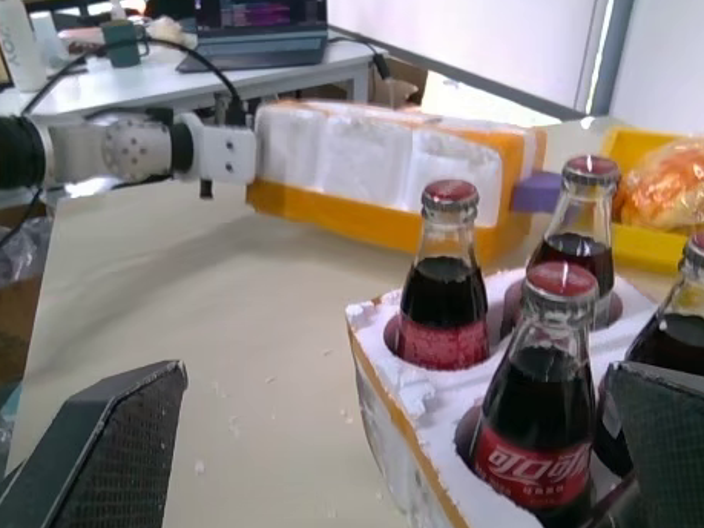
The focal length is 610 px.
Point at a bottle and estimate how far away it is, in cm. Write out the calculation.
Pixel: (523, 441)
Edges: (485, 397), (594, 401)
Size in pixels = sqrt((594 - 485)^2 + (401 - 397)^2) = 109 px
True size ≈ 4.3 cm
Depth = focal length * true size / size in pixels = 610 * 4.3 / 109 = 24.1 cm
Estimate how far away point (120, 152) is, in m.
0.52
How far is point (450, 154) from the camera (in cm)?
50.2
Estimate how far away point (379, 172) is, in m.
0.53
